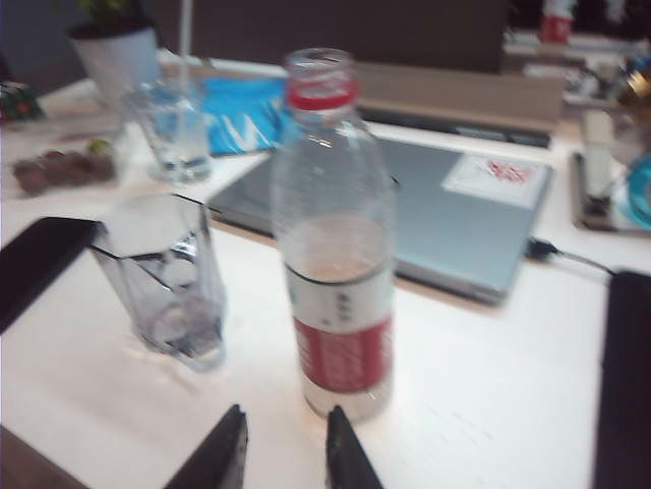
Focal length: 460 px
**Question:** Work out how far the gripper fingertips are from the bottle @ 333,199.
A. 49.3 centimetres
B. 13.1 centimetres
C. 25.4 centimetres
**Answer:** B.

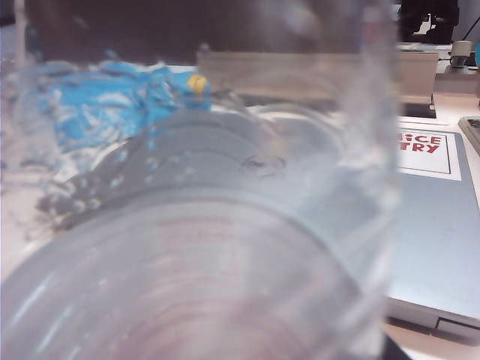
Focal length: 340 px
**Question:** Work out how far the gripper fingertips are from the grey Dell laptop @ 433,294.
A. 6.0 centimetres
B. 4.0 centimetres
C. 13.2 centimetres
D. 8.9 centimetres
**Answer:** C.

